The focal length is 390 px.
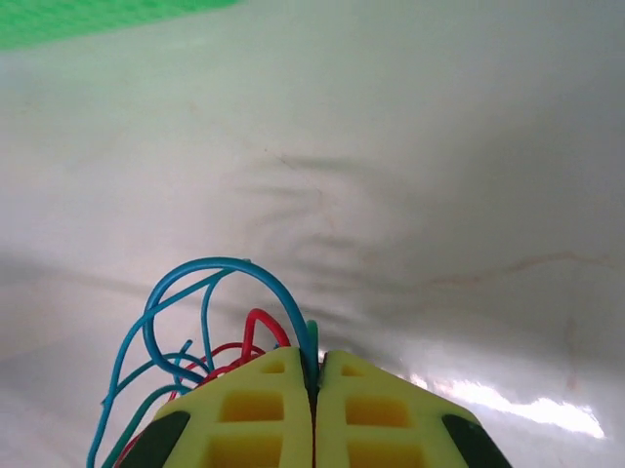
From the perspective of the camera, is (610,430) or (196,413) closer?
(196,413)

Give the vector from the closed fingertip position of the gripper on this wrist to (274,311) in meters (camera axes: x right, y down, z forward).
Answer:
(-0.014, -0.005, 0.046)

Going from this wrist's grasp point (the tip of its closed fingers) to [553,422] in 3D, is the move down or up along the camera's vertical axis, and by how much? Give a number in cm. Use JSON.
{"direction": "down", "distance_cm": 1.9}

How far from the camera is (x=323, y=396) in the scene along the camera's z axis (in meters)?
0.070

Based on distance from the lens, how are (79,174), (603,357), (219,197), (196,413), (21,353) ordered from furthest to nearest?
(21,353) → (79,174) → (219,197) → (603,357) → (196,413)

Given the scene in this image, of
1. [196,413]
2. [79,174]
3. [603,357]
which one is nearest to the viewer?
[196,413]

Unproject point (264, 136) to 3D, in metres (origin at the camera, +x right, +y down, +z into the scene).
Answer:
(-0.016, -0.034, 0.132)

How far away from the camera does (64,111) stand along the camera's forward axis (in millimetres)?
177

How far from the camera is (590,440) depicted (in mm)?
102

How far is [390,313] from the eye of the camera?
12.1 cm

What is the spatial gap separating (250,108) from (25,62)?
13.3 centimetres

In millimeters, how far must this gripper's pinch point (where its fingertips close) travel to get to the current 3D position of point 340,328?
37

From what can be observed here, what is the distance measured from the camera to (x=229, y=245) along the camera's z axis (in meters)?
0.145

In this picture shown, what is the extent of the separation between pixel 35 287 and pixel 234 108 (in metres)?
0.159

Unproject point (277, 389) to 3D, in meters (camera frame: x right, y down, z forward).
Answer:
(-0.006, 0.029, 0.072)

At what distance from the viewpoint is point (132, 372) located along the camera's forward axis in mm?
180

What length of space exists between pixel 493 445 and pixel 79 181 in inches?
7.51

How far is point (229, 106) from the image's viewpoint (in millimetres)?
137

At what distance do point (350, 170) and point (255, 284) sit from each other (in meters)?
0.055

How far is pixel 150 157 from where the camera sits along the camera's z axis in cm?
15.7

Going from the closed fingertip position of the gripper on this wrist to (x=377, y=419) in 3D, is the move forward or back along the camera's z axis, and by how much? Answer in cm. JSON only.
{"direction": "back", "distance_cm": 2.1}

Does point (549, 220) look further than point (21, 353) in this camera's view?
No

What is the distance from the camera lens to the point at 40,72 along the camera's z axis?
18.0cm

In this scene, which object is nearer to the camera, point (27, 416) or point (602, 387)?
point (602, 387)

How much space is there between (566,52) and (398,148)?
46mm

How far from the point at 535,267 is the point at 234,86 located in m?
0.111

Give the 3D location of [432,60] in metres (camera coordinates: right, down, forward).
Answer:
(0.034, -0.048, 0.106)
